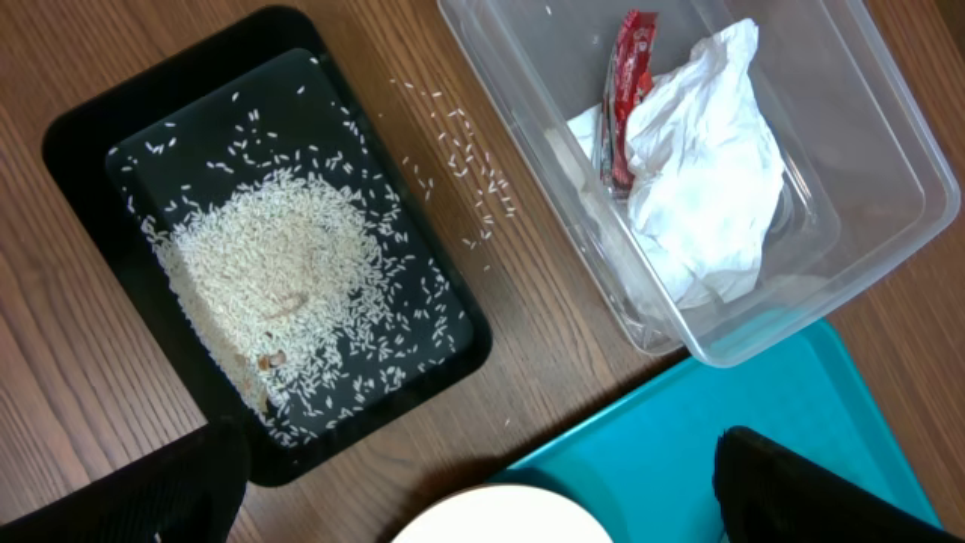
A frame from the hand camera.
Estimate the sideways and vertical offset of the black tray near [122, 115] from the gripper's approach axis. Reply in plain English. It's 23.7 cm left and 2.5 cm up in the gripper's frame.
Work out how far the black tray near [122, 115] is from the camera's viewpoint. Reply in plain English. Maybe 31.8 cm.
